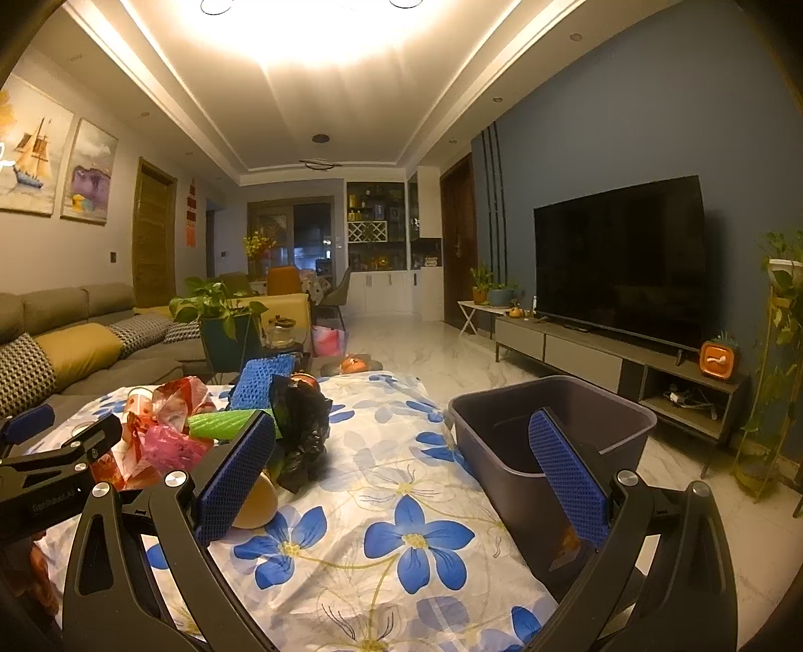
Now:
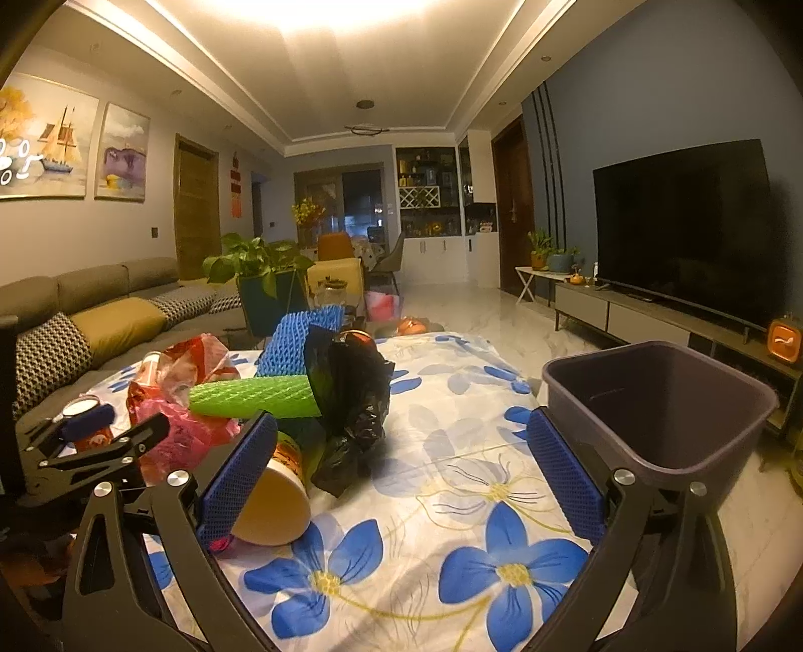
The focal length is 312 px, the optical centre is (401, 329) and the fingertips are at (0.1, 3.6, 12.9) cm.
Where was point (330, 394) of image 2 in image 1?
[287, 423]
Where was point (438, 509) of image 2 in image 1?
[362, 499]
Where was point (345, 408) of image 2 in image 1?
[298, 432]
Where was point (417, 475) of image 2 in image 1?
[349, 478]
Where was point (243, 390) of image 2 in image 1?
[227, 420]
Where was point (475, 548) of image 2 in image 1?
[387, 523]
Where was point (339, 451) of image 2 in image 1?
[295, 460]
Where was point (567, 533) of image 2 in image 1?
[456, 518]
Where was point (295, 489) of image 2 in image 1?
[268, 486]
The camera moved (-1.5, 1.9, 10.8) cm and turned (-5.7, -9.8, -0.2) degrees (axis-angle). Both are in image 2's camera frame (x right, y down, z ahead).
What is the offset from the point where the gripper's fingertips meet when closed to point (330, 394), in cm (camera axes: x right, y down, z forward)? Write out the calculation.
Match in image 1: (287, 423)
Lens distortion: too large to triangulate
Estimated depth: about 23.1 cm
Right of the camera: about -5.5 cm
Down from the camera: about 5.0 cm
From the fingertips = (right, down, depth) - fingertips = (-5.5, 5.0, 23.1) - (0.1, 3.6, 12.9) = (-5.6, 1.4, 10.2) cm
Between the fingers? no
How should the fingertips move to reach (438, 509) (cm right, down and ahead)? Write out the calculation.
Match in image 1: (362, 499)
Lens distortion: noticeable, but triangulation still works here
Corrected for the turn = (362, 499) rotated by (5.7, 9.8, 0.2) degrees = (416, 460)
Parallax in y = 460 - 509 = -49 px
Pixels from centre = 460 - 329 = 131 px
Depth = (focal length * move down - pixels from centre * move ahead) / parallax = (312 * 1.9 - 131 * 10.8) / (-49) = (592.8 - 1414.8) / (-49) = -822 / (-49) = 16.8 cm
Right of the camera: about 2.2 cm
Down from the camera: about 11.1 cm
From the fingertips = (right, down, depth) - fingertips = (2.2, 11.1, 16.8) - (0.1, 3.6, 12.9) = (2.1, 7.5, 3.9) cm
Between the fingers? no
